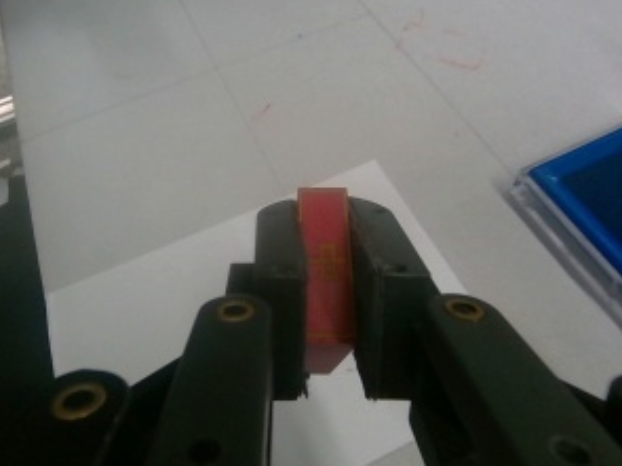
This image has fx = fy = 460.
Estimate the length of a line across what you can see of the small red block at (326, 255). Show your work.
Actual span ~ 4.2 cm
Opposite edges: (322, 189), (333, 370)
Apparent span = sqrt((333 - 322)**2 + (370 - 189)**2) = 181 px
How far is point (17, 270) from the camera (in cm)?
20.0
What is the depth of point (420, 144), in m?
0.207
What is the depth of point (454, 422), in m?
0.064
